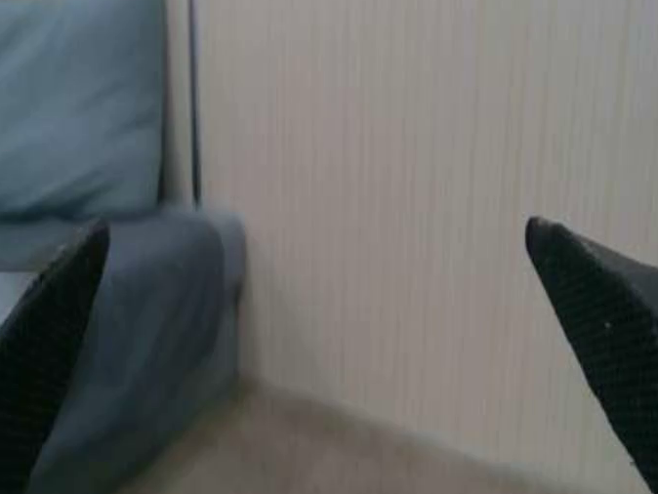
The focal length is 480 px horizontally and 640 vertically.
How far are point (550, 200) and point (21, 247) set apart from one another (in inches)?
32.15

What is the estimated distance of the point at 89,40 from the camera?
89.7 centimetres

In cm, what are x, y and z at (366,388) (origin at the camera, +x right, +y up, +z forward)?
(6.8, -19.7, 91.4)

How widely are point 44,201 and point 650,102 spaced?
96.2 cm

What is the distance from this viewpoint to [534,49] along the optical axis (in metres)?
0.698

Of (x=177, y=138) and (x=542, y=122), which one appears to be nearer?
(x=542, y=122)

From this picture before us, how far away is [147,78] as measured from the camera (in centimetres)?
93.0

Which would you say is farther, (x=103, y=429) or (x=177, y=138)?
(x=177, y=138)

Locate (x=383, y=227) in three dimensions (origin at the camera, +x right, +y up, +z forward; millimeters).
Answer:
(92, 25, 844)

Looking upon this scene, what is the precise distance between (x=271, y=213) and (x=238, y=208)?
0.259ft

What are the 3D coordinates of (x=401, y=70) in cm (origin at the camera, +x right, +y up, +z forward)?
(11.6, 21.4, 78.1)

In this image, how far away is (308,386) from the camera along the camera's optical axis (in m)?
0.969

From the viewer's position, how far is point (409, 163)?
804mm

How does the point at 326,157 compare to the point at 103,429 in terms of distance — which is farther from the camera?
the point at 326,157

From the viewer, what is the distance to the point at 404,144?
2.630 feet

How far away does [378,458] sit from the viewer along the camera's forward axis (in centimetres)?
83.9

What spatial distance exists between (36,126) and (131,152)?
0.185m

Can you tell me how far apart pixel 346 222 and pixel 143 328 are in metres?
0.375

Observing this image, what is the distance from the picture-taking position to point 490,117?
739 mm

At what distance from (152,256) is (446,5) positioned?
0.536 meters

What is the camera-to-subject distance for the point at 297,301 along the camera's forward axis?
945mm
